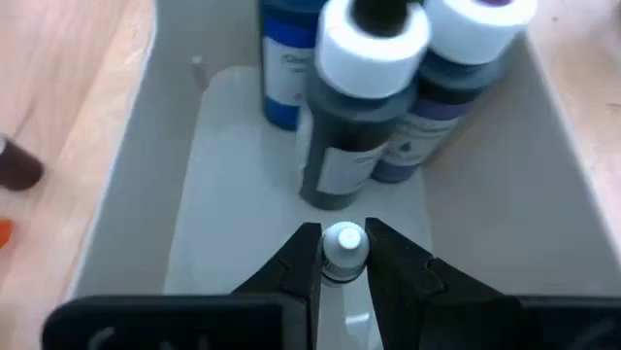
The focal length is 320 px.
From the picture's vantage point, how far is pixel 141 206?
0.372 feet

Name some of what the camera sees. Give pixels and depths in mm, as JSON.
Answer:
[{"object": "grey tray", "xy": [126, 185], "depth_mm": 104}]

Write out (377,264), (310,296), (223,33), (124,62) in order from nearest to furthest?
(310,296), (377,264), (223,33), (124,62)

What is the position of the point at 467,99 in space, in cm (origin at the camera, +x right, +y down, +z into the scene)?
(5.0, -2.5, 10.2)

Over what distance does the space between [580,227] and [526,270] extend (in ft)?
0.075

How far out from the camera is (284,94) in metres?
0.145

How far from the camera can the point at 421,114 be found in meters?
0.111

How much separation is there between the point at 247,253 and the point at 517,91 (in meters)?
0.124

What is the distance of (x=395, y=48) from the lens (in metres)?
0.076

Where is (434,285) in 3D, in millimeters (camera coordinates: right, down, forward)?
(24, 22, 63)

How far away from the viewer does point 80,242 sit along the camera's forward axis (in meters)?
0.140

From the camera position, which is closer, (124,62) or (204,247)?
(204,247)

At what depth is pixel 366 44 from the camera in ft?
0.247

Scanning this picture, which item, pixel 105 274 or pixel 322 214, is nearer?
pixel 105 274

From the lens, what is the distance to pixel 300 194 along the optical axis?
0.157 m

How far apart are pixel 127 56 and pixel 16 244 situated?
0.380 feet

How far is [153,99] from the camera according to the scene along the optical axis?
0.122 meters

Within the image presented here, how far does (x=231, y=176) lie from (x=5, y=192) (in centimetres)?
10.4
